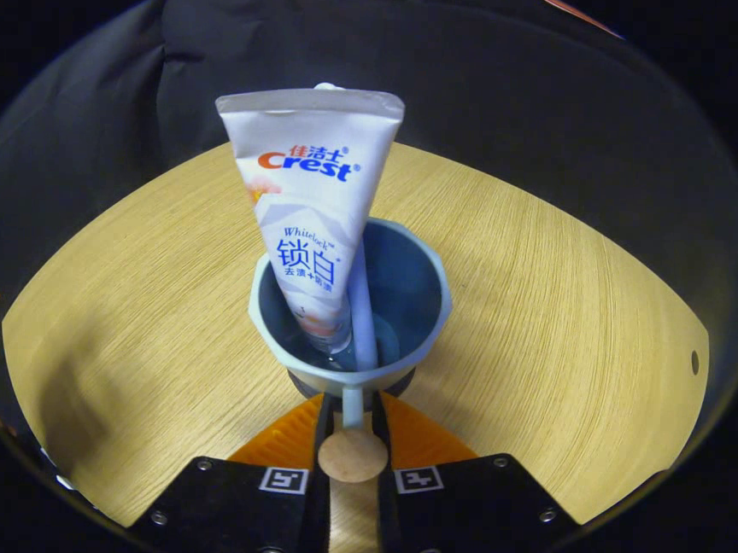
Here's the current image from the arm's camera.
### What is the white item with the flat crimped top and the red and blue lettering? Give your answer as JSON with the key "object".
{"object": "a tube of Crest toothpaste"}

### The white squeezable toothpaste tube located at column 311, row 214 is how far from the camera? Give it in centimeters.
8.3 cm

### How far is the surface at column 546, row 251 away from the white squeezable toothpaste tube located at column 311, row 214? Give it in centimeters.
33.6 cm

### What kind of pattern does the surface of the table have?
The table has a light wood-grain pattern of fine streaks.

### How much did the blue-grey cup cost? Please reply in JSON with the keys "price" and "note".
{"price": null, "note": "The photo doesn't show what the cup cost, so I can't tell."}

